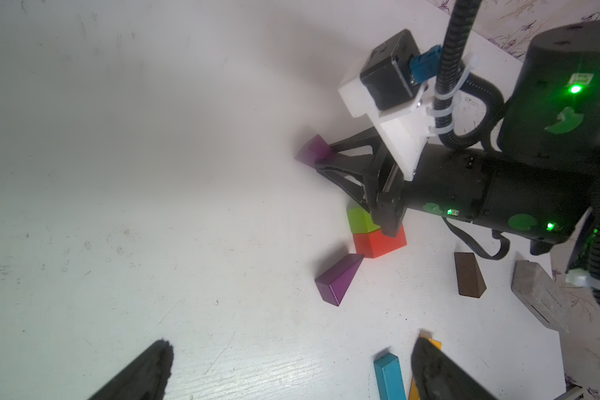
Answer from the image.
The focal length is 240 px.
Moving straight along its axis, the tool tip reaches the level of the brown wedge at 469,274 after 23.4 centimetres.
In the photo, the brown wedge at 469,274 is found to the right of the gripper.
